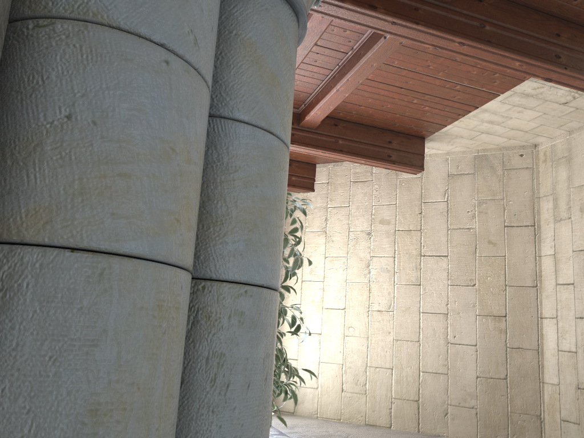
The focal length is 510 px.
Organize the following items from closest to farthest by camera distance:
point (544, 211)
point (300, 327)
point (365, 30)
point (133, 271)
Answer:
1. point (133, 271)
2. point (300, 327)
3. point (365, 30)
4. point (544, 211)

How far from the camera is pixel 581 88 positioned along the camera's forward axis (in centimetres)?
376

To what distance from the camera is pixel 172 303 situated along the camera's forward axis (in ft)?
1.79

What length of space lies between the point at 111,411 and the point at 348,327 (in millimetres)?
5997

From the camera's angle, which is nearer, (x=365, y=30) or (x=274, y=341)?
(x=274, y=341)

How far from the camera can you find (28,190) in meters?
0.47

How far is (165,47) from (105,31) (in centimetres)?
6

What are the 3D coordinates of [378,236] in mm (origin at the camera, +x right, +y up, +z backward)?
(1094, 71, -6399)

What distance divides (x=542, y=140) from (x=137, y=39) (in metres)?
6.05

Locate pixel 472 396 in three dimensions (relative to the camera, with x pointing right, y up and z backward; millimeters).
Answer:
(1997, -1705, -5590)

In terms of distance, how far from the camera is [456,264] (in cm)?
593

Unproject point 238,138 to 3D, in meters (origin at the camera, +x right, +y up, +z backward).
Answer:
(-0.08, 0.15, -0.72)

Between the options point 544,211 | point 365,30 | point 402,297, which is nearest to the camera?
point 365,30

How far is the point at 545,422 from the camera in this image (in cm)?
525

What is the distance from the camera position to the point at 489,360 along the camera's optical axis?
5590 mm

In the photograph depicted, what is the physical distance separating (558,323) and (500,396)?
3.29 feet

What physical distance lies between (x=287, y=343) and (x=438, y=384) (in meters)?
1.97

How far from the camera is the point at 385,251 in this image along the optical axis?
20.8 feet

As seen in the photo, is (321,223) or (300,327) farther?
(321,223)

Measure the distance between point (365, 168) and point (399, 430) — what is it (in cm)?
326

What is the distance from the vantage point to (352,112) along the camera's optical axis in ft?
17.4

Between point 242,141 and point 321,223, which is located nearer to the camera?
point 242,141

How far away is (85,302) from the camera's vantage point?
0.47 metres
